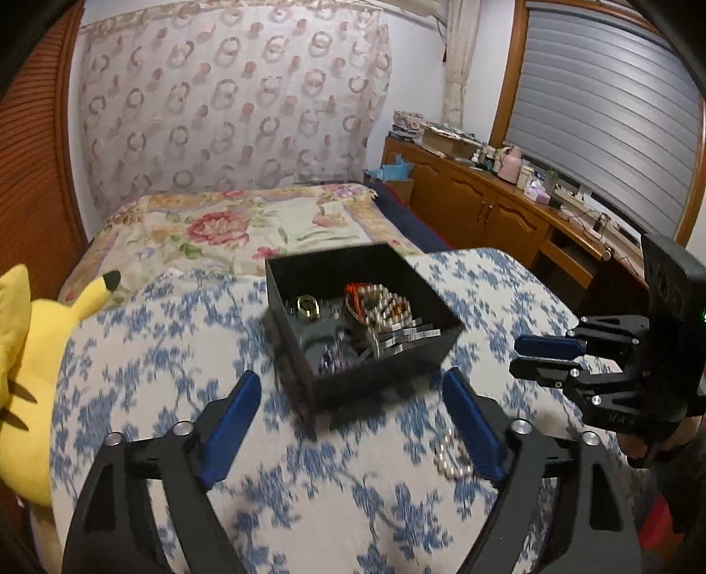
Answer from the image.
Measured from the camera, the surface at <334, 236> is 968mm away.
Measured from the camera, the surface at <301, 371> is 178mm away.
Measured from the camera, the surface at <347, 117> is 1717mm away.
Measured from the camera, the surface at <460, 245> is 1573mm away.
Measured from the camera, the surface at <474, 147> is 1497mm away.
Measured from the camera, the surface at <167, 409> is 163mm away.
